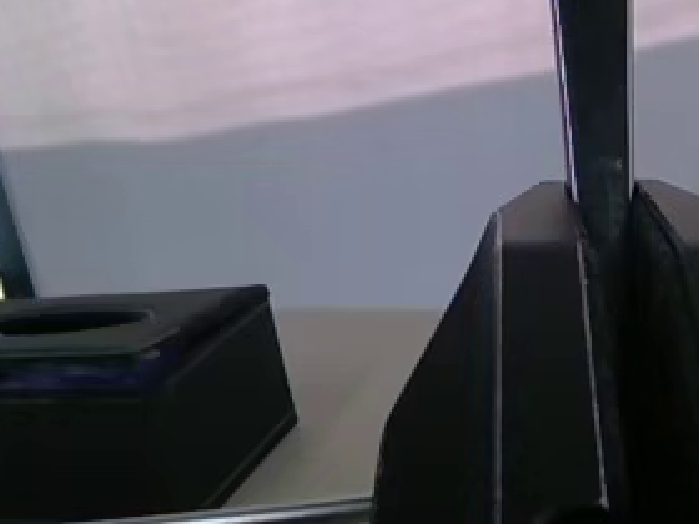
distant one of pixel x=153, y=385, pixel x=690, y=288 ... pixel x=153, y=385
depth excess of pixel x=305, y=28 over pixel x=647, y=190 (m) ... 0.779
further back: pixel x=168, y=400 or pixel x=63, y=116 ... pixel x=63, y=116
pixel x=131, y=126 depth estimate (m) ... 0.998
